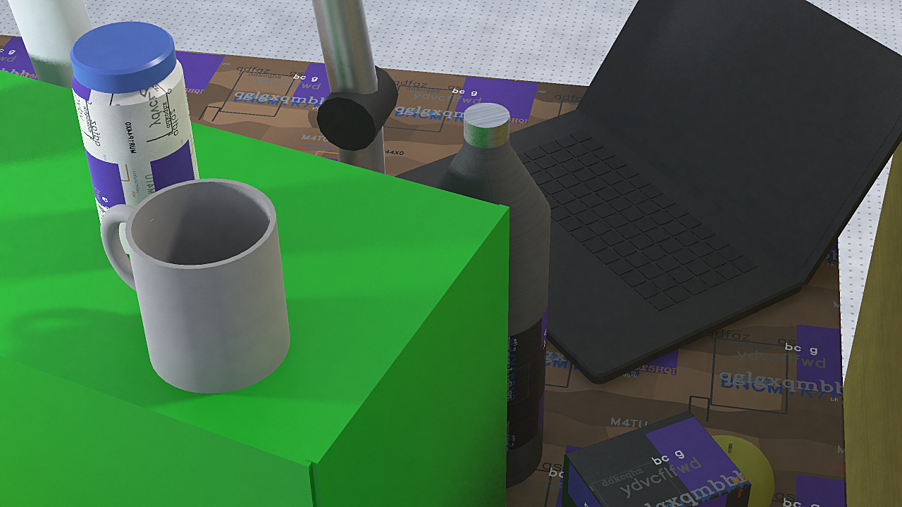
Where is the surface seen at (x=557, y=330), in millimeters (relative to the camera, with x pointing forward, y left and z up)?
(1210, -90, -65)

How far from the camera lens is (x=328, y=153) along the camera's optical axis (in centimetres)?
144.6

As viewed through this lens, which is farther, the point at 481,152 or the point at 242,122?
the point at 242,122

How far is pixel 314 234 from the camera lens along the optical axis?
86.8 centimetres

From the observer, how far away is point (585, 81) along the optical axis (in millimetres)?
2733

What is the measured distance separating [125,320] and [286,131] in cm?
68.9

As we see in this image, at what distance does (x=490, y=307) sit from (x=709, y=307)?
1.257ft

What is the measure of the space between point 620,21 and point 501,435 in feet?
6.653

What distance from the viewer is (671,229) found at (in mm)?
1316

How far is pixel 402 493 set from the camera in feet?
2.776

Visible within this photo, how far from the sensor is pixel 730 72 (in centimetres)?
135.0

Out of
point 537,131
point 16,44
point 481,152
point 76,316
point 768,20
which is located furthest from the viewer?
point 16,44

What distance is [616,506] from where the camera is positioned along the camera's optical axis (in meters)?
0.850

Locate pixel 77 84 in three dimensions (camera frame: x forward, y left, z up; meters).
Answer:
(0.792, 0.207, 0.094)

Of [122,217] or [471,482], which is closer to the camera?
[122,217]

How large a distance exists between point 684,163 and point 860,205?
1.140m

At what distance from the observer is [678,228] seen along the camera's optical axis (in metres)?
1.317
